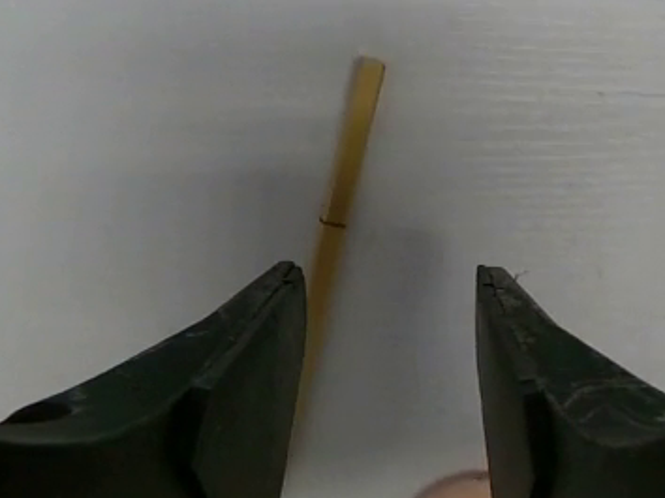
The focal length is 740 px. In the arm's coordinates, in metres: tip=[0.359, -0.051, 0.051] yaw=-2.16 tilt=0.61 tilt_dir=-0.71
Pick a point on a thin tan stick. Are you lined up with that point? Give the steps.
Thin tan stick: pixel (367, 74)
Where the gripper would land if lowered straight down: (381, 225)
Gap right in the picture ≈ -0.004 m
Gap up in the picture ≈ 0.038 m
Picture right, in the arm's axes = (cos(yaw), sin(yaw)) = (cos(-2.16), sin(-2.16)) = (-0.556, -0.831)
Picture up, in the arm's axes = (-sin(yaw), cos(yaw)) = (0.831, -0.556)
Move = gap right × picture right + gap up × picture up = -0.004 × (-0.556, -0.831) + 0.038 × (0.831, -0.556) = (0.034, -0.018) m
New position = tip + move = (0.359, -0.051) + (0.034, -0.018) = (0.393, -0.069) m
Distance to move = √(0.034² + (-0.018)²) = 0.038 m
Lined up (within 0.02 m)? 0.038 ≥ 0.02, so no
